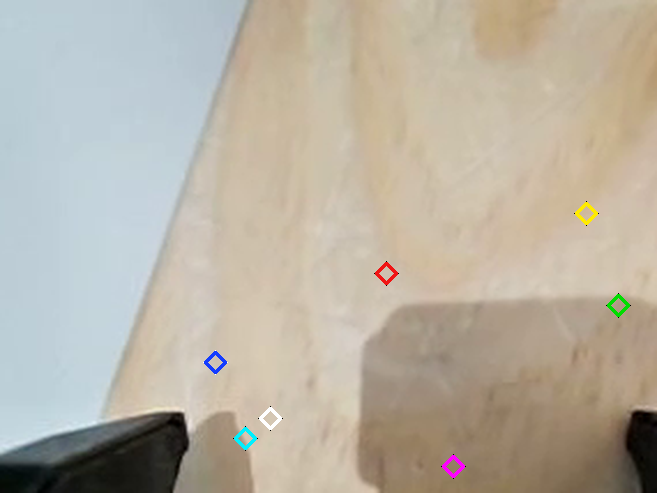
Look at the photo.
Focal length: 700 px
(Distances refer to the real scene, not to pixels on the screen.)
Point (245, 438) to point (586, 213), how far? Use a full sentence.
distance from point (245, 438) to point (586, 213) is roughly 2.6 in
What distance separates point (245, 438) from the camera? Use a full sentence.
Point (245, 438) sits 4.4 in from the camera.
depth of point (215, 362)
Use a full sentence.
The z-distance from the camera to point (215, 362) is 4.7 in.
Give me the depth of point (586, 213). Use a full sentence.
Looking through the camera, point (586, 213) is about 4.3 in away.
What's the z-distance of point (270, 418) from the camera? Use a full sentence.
The distance from the camera to point (270, 418) comes out to 4.4 in.
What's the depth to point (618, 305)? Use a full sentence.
The estimated depth of point (618, 305) from the camera is 4.1 in.
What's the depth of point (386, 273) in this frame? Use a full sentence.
Seen from the camera, point (386, 273) lies at a depth of 4.6 in.
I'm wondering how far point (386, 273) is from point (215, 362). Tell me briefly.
Straight-line distance, point (215, 362) to point (386, 273): 1.3 in.
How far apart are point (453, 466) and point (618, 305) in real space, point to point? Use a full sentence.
The straight-line distance between point (453, 466) and point (618, 305) is 1.4 in.
